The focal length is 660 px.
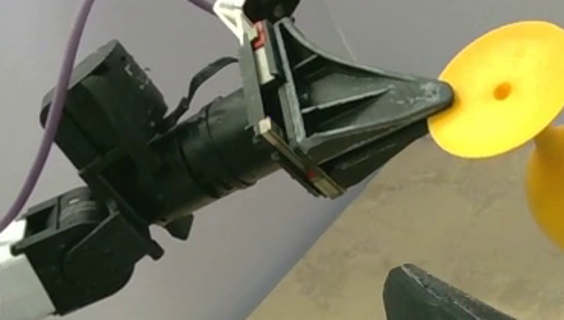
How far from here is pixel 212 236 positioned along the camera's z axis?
94.5cm

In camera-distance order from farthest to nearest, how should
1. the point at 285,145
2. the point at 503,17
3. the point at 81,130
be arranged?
the point at 503,17 > the point at 81,130 > the point at 285,145

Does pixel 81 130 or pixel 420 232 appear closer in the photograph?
pixel 81 130

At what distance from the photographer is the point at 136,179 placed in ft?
1.363

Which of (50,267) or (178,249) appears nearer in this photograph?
(50,267)

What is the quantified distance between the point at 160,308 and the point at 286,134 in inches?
23.61

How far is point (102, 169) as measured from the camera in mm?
404

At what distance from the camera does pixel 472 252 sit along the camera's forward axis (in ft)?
2.672

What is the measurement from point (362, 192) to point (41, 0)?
541 mm

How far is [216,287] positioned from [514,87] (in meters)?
0.691

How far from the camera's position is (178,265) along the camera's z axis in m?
0.915

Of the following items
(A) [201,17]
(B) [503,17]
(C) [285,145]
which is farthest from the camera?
(A) [201,17]

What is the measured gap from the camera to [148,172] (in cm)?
41.0

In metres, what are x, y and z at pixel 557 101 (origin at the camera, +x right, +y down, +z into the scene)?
(0.119, -0.025, 0.309)

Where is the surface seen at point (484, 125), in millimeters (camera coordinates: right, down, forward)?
(95, -15, 332)

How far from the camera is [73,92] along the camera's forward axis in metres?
0.382

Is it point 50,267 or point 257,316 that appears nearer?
point 50,267

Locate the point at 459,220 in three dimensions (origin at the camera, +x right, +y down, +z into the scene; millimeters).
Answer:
(223, 79, 874)

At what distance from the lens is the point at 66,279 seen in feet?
1.327

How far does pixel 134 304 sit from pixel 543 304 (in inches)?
19.74

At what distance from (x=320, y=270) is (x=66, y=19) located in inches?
18.74

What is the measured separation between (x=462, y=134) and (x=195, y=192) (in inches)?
6.49

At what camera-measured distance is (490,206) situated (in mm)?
863
